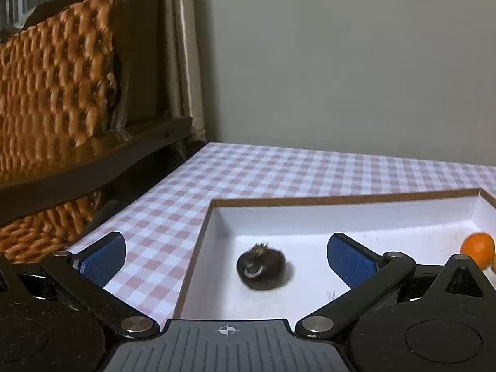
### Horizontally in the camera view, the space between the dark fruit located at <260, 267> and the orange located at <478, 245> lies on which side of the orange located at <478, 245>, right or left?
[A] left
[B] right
[A]

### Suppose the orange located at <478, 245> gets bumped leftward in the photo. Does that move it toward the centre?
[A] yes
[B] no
[A]

